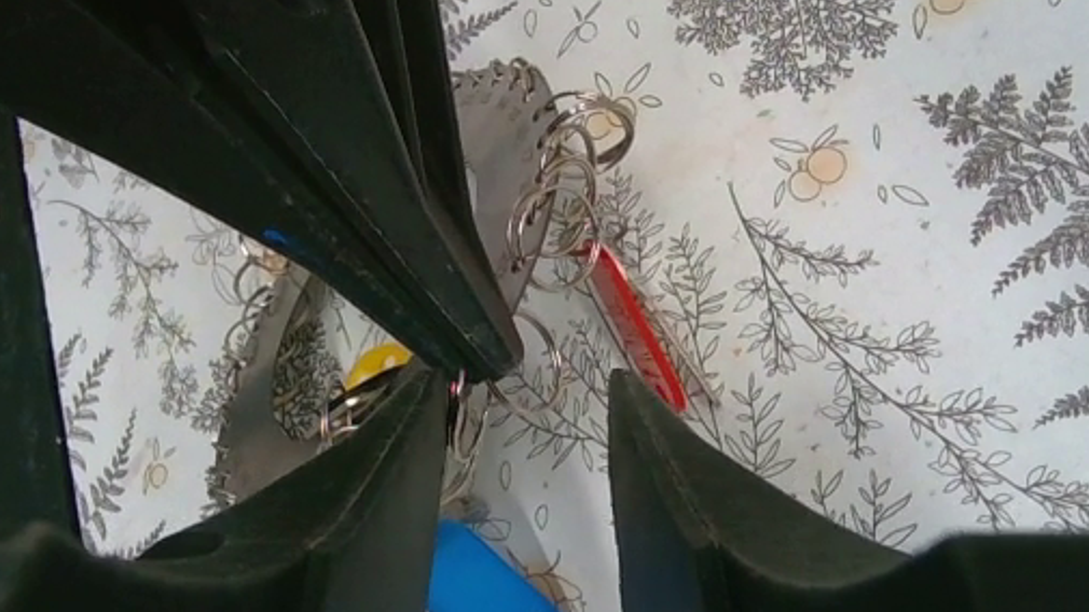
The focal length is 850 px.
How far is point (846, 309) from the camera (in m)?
0.206
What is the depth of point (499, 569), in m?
0.198
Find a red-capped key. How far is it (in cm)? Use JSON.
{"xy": [611, 285], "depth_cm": 22.9}
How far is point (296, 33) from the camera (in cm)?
10.8
